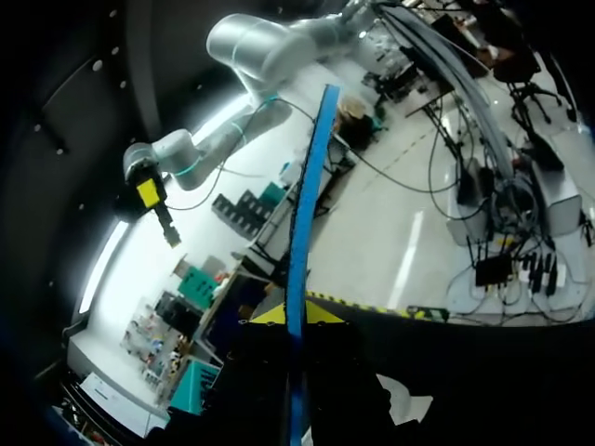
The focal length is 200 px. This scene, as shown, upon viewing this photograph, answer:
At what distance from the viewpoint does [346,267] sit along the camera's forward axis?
1.878m

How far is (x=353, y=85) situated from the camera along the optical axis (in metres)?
4.048

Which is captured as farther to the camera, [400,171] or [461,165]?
[400,171]

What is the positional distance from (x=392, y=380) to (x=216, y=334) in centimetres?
271.6

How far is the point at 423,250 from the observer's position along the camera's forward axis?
1182 mm

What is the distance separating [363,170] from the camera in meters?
3.095

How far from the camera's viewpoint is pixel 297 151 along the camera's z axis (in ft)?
10.710

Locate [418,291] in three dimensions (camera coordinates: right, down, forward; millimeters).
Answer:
(754, 396, 1017)

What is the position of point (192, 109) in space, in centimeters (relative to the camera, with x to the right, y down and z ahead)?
(-196.6, -222.0, 278.6)

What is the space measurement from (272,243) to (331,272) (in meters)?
1.417

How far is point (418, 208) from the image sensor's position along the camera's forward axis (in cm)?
147.0

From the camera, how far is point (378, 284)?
1.370m

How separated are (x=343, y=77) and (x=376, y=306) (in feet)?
17.427

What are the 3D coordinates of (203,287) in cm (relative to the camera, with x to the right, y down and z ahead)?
(-128.4, 80.5, 234.9)

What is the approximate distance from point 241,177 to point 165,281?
2107mm

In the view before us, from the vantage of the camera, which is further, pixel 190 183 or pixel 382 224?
pixel 382 224

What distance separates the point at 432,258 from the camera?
106.9 cm

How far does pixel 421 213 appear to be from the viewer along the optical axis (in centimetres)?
141.0

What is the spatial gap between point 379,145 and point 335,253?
2.280 metres

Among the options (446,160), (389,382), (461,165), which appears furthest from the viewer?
(446,160)

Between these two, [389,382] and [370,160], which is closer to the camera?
[389,382]

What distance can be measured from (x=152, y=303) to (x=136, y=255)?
79.8cm

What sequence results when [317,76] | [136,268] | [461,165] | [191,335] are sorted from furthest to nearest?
[317,76] > [136,268] > [191,335] > [461,165]
